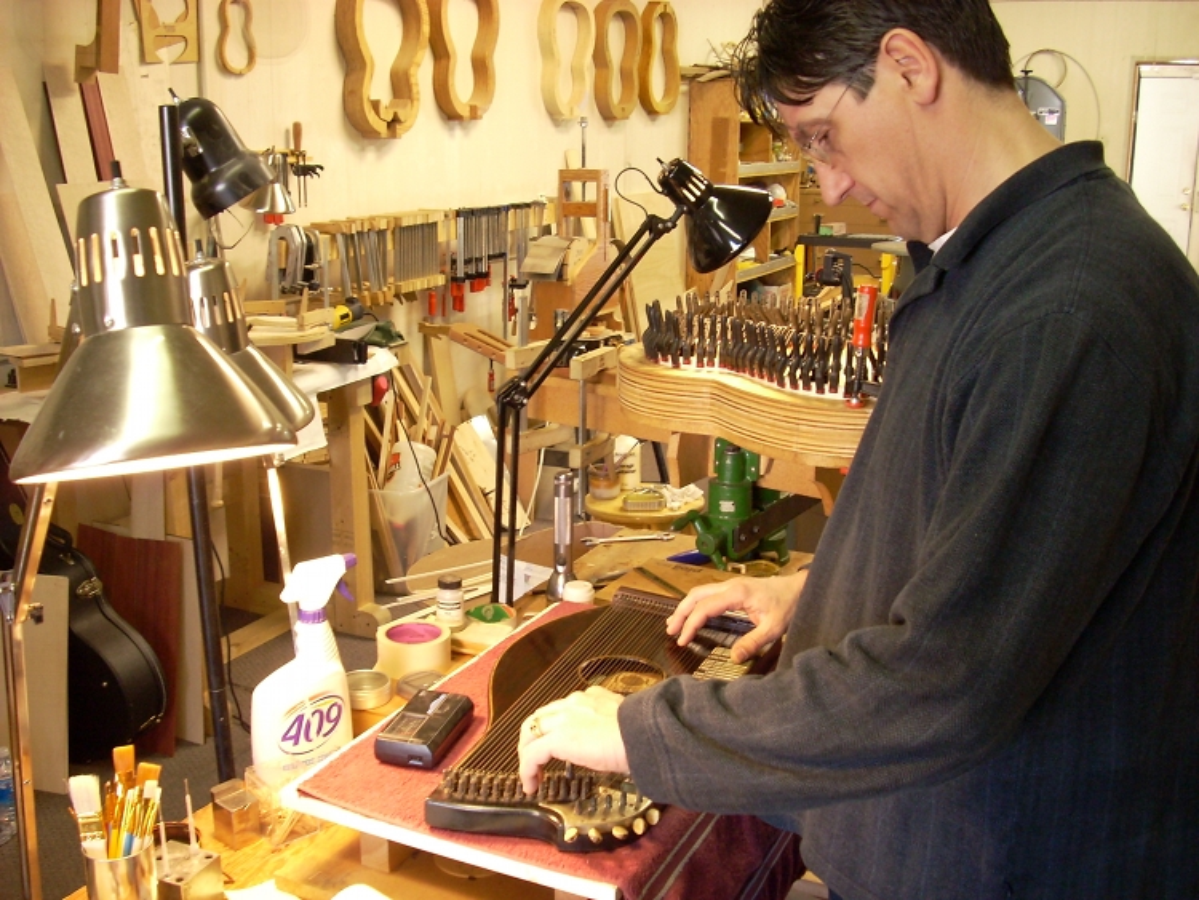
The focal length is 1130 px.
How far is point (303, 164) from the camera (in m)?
4.02
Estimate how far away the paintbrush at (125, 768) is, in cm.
110.1
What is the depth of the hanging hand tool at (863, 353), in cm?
248.2
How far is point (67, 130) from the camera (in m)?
3.31
